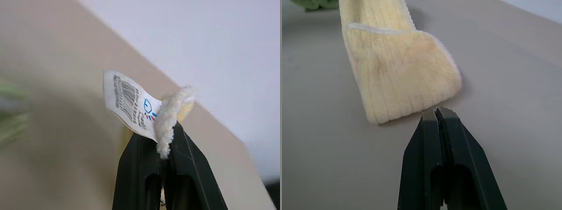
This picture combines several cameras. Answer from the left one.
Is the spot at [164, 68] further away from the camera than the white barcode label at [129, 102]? yes
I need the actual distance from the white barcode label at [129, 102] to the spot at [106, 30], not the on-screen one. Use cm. I'd say 40.6 cm.
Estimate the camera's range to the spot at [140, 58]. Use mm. I'd say 476 mm.
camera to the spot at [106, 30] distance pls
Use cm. That's 42.8 cm.
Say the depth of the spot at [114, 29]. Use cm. Estimated at 45.0 cm.
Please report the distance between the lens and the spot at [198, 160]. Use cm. 6.3 cm, roughly.
